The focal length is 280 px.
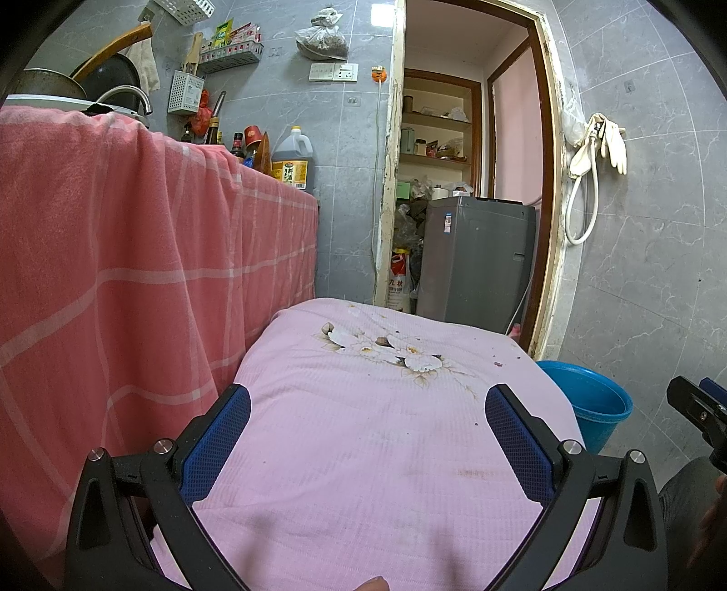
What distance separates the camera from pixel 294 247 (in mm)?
578

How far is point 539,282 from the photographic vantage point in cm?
101.4

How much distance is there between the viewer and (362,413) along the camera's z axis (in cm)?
25.1

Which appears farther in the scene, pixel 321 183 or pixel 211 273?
pixel 321 183

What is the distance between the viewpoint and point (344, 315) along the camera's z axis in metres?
0.474

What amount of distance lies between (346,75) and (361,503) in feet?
3.579

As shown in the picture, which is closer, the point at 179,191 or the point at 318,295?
the point at 179,191

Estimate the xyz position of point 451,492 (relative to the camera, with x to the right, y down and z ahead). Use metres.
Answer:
(0.063, 0.136, 0.164)

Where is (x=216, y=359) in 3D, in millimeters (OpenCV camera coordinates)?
(-166, 59, 276)

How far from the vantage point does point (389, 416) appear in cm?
25.0

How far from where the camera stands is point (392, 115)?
30.71 inches

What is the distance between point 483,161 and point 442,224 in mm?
998

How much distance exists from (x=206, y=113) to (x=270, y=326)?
894 millimetres

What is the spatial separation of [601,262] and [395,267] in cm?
126.2

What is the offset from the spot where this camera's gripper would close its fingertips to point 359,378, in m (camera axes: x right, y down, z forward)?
(-0.006, 0.045, 0.176)

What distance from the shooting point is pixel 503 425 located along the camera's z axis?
0.092 m

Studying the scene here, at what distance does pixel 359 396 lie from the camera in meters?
0.276

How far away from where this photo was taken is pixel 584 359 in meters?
0.840

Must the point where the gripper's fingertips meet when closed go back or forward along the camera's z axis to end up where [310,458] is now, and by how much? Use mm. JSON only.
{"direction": "forward", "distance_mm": 61}

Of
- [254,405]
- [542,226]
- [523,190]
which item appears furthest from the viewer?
[523,190]

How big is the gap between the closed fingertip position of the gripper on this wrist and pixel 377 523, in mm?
106

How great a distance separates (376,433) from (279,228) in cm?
37.3

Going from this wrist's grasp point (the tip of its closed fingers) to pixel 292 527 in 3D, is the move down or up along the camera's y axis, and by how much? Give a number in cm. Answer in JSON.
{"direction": "down", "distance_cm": 10.3}

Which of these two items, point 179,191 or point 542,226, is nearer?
point 179,191

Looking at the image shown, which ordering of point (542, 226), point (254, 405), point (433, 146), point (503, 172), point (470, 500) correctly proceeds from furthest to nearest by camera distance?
point (433, 146) > point (503, 172) > point (542, 226) > point (254, 405) > point (470, 500)

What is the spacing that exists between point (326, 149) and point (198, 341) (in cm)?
80.3

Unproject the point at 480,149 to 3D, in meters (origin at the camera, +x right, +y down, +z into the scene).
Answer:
(0.914, -1.249, 1.830)
